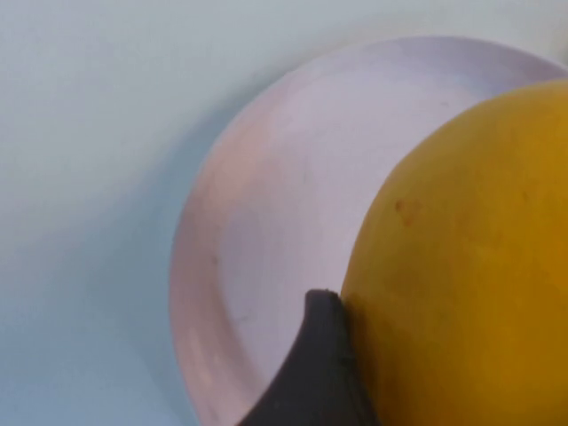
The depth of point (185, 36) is 233 mm.
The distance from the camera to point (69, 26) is 240 mm.
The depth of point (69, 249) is 231 mm.
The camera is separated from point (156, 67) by 233 mm.
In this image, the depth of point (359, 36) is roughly 222 mm.
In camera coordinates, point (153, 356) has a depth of 223 mm.
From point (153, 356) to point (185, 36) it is 136 mm.
